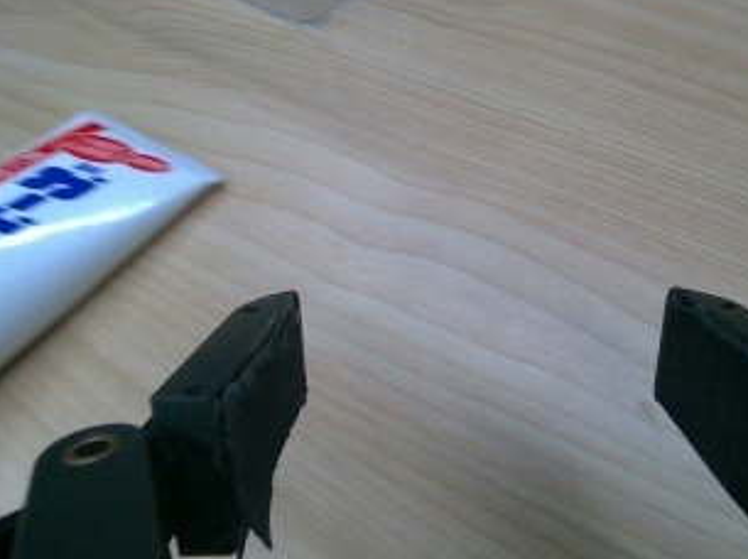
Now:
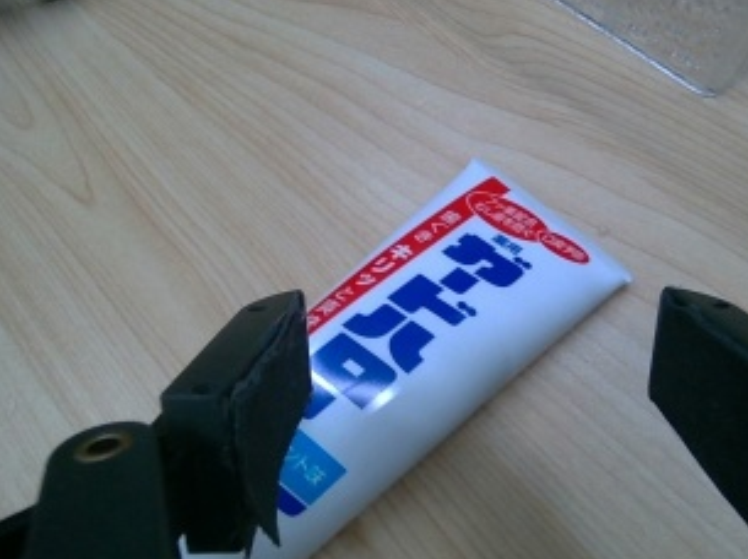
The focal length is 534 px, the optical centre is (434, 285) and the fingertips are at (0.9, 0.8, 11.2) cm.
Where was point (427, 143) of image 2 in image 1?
[60, 111]
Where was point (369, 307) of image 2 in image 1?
out of view
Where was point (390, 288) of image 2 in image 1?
out of view
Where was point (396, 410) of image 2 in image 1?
out of view
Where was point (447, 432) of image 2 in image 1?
[29, 330]
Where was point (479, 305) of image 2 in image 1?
[42, 216]
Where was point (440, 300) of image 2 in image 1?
out of view
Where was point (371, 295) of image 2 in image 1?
out of view
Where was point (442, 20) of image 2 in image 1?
[84, 9]
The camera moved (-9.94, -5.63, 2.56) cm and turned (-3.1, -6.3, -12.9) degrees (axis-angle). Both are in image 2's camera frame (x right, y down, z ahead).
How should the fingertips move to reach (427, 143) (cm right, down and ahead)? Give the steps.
Match in image 1: (60, 111)
Lens distortion: small
With the camera's turn undone = (60, 111) rotated by (3.1, 6.3, 12.9) degrees = (182, 21)
Shift in x = 182 - 427 = -245 px
Pixels from centre = 182 - 434 = -252 px
Depth = (focal length · move right - pixels from centre · move ahead) / shift = (534 · (-9.94) - (-252) · 2.56) / (-245) = (-5307.96 - (-645.12)) / (-245) = -4662.84 / (-245) = 19.0 cm
Right of the camera = (x - centre x) · depth / focal length = (427 - 434) · 19.0 / 534 = -0.2 cm
Down from the camera = (y - centre y) · depth / focal length = (143 - 285) · 19.0 / 534 = -5.1 cm
Offset = (right, down, depth) - fingertips = (-0.2, -5.1, 19.0) - (0.9, 0.8, 11.2) = (-1.1, -5.9, 7.8) cm
Would the fingertips close on that exact spot? no
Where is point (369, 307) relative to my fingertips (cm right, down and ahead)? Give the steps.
Match in image 1: out of view, so can't triangulate
Depth ≈ 13.2 cm
Right of the camera = (x - centre x) · depth / focal length = (369 - 434) · 13.2 / 534 = -1.6 cm
Down from the camera = (y - centre y) · depth / focal length = (307 - 285) · 13.2 / 534 = 0.5 cm
Offset = (right, down, depth) - fingertips = (-1.6, 0.5, 13.2) - (0.9, 0.8, 11.2) = (-2.5, -0.3, 2.0) cm
Would the fingertips close on that exact spot? no
